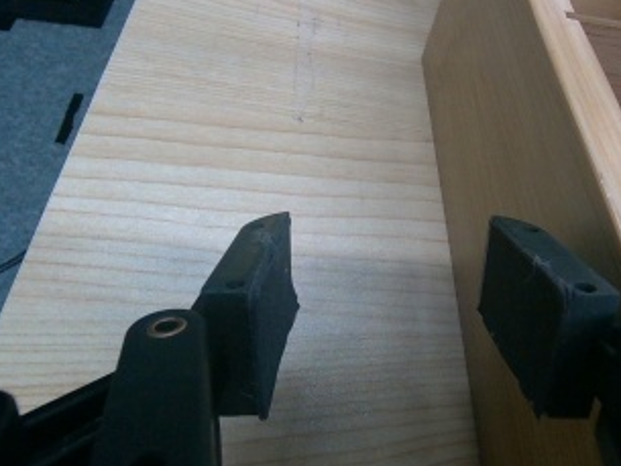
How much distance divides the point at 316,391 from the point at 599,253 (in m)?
0.083

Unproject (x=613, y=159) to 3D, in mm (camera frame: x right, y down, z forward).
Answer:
(60, -14, 82)

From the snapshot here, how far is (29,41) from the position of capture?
1064mm

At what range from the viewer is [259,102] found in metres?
0.187

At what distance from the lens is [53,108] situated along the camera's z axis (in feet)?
3.175

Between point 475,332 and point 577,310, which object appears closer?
point 577,310

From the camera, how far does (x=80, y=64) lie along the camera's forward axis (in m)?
1.041

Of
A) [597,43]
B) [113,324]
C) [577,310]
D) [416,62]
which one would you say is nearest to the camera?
[577,310]

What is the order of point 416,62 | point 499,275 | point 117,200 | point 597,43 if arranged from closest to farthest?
point 499,275
point 597,43
point 117,200
point 416,62

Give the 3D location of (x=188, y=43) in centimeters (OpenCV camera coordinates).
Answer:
(-5.4, -8.5, 20.3)

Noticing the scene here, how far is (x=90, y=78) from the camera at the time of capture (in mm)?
1022

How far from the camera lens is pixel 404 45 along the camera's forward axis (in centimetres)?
21.6

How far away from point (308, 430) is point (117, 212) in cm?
9.5

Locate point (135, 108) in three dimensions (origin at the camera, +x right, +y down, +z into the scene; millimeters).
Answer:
(-68, -49, 180)

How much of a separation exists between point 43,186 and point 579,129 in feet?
3.143

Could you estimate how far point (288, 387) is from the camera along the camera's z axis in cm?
12.8

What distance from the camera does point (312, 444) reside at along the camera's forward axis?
0.120 m

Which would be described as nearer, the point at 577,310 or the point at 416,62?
the point at 577,310

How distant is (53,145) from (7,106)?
0.148 metres

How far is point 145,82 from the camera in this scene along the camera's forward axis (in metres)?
0.188

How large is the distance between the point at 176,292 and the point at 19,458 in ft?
0.276

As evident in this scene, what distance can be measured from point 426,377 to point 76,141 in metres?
0.148
